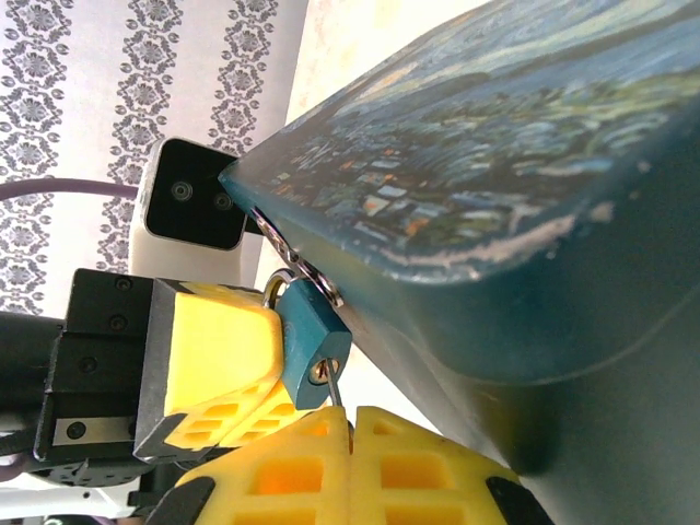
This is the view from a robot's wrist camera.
more distant of the surface at (292, 284) / the surface at (171, 481)	The surface at (171, 481)
distance camera to the surface at (501, 481)	2.5 inches
the padlock near (312, 334) depth (from camera)	4.2 inches
closest to lens, the surface at (168, 183) or the surface at (587, 438)	The surface at (587, 438)
